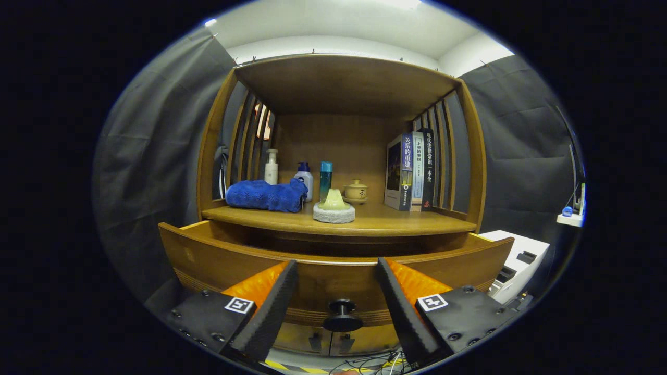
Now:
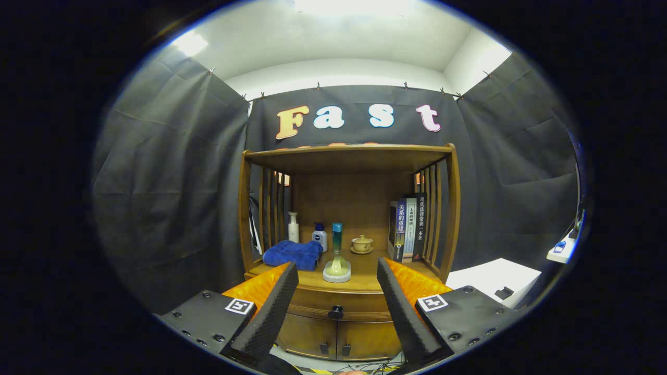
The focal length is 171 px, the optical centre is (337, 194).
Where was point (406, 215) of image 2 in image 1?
[413, 149]
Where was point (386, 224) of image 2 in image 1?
[383, 171]
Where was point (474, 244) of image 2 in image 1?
hidden
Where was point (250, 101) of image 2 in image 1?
[239, 64]
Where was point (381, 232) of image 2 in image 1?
[377, 179]
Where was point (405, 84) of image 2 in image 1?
[401, 59]
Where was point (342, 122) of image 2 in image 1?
hidden
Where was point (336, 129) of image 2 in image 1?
hidden
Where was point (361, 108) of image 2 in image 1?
hidden
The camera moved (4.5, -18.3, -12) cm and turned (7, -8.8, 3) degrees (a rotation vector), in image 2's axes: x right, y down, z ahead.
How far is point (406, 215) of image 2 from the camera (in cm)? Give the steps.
In image 1: (413, 149)
Lens distortion: too large to triangulate
Depth ~ 53.2 cm
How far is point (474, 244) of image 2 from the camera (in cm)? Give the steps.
In image 1: hidden, so can't triangulate
Depth ~ 99.2 cm
